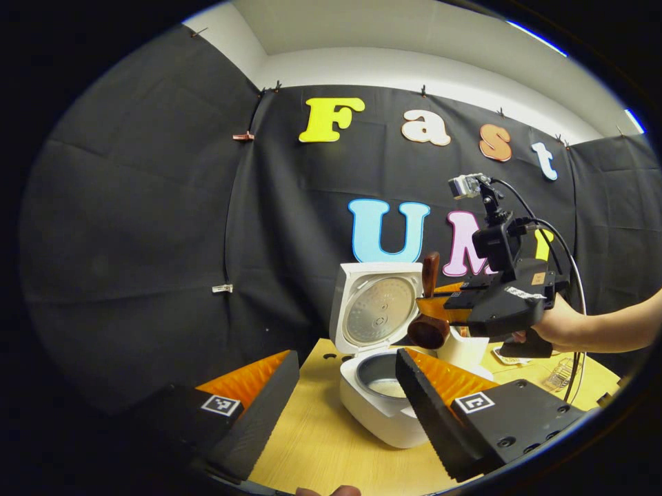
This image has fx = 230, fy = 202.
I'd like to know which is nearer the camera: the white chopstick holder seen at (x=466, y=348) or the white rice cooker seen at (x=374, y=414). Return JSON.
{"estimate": "white rice cooker"}
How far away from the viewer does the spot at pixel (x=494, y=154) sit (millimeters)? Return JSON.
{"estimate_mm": 748}
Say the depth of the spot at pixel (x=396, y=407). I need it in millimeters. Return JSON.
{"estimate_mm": 275}
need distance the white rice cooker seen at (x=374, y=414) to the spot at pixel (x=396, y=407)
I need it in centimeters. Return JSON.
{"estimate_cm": 4.4}
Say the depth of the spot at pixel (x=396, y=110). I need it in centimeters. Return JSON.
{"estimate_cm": 81.2}
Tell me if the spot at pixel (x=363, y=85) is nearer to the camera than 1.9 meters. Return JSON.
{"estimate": true}
